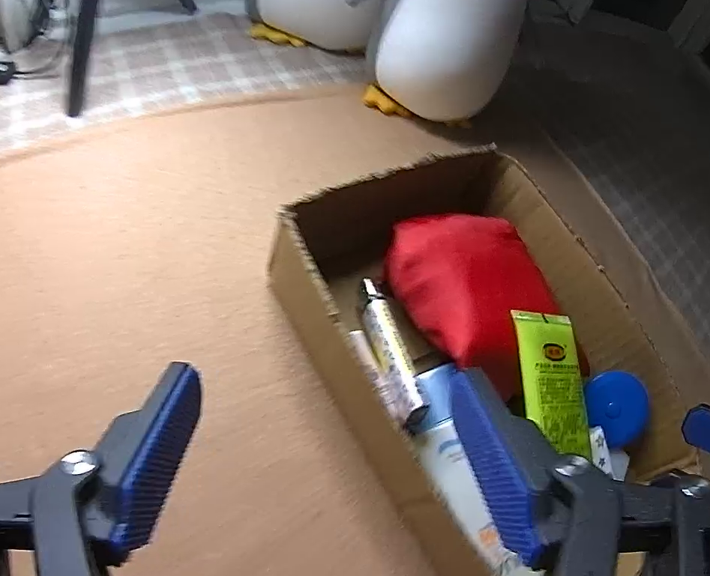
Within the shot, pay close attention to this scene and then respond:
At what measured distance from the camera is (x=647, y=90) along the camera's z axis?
0.678 meters

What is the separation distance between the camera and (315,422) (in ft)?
0.789

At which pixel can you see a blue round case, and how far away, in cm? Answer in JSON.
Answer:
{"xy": [616, 404], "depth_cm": 25.5}

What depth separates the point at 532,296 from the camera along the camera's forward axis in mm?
255

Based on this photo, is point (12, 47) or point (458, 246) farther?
point (12, 47)

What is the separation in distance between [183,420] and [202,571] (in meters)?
0.138

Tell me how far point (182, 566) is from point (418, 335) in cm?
18.5

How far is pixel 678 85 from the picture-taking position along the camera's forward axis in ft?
2.642

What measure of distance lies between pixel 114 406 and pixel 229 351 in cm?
7.0

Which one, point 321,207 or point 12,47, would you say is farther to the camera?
point 12,47

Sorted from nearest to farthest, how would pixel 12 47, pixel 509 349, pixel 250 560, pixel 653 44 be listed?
pixel 250 560, pixel 509 349, pixel 12 47, pixel 653 44

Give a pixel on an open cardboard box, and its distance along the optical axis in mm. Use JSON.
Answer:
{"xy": [305, 277], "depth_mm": 216}

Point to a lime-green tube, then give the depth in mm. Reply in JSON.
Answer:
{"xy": [549, 374], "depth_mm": 222}

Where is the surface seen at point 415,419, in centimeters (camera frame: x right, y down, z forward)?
(3.0, 6.5, 21.9)

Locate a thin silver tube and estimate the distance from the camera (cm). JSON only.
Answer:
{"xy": [387, 336], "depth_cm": 23.5}

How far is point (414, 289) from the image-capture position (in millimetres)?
250

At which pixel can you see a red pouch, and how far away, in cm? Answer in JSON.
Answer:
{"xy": [466, 284], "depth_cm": 24.1}

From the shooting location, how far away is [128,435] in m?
0.085

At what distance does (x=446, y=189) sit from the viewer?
301mm

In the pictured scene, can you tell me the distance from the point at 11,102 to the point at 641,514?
0.447 metres

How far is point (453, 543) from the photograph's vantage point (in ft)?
0.595

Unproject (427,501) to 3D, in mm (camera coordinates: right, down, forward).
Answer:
(33, 95, 189)
